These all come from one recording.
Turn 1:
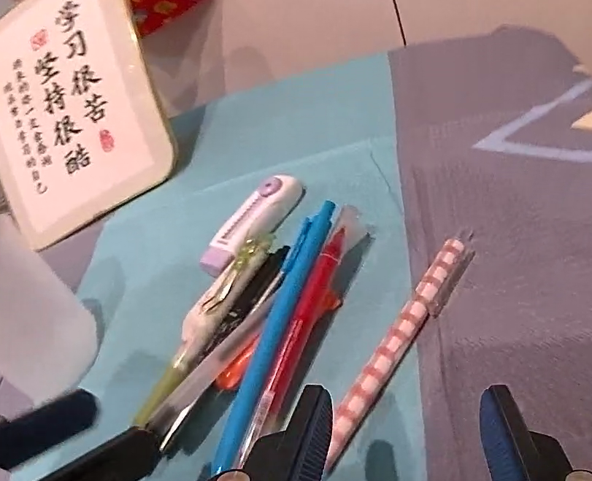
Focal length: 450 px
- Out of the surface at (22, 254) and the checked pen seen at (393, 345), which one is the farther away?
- The surface at (22, 254).
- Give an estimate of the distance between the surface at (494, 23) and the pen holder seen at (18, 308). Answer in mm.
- ~611 millimeters.
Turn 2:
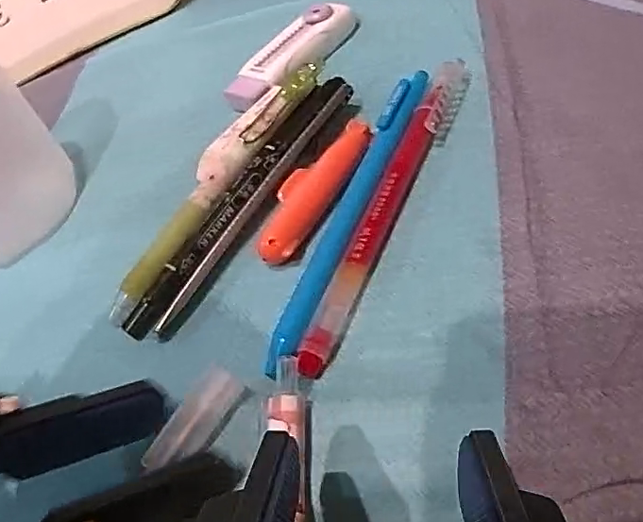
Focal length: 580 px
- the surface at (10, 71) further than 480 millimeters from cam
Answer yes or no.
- No.
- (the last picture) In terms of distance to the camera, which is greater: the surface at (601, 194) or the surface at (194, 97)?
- The surface at (194, 97).
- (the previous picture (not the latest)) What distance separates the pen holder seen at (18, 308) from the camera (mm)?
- ~213 millimeters.
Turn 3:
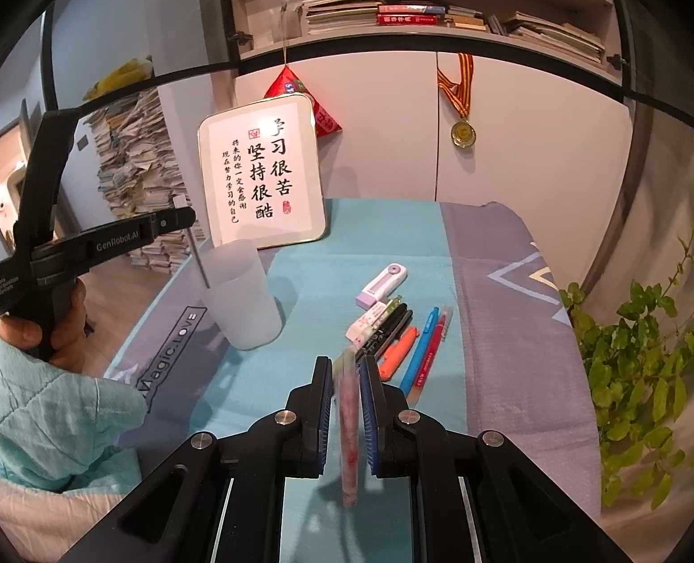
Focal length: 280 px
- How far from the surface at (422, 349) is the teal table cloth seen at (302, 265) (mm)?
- ~204 millimeters.
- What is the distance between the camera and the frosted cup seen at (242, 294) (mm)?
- ~234 millimeters.
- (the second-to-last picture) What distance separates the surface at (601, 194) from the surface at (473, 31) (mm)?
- ~116 millimeters.
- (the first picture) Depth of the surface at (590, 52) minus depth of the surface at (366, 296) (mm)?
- ~293 millimeters.
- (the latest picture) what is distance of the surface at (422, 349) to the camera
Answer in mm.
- ~253 millimeters.
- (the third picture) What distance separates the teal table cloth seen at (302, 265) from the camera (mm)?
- ~380 millimeters.
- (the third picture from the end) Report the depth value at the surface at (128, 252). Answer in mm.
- ~326 millimeters.
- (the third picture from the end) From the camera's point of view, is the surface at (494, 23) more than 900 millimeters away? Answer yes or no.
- No.
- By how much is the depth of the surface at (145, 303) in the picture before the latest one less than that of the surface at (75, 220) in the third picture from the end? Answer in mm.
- 185 millimeters.
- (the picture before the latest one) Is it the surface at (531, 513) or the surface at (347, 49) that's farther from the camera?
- The surface at (347, 49).
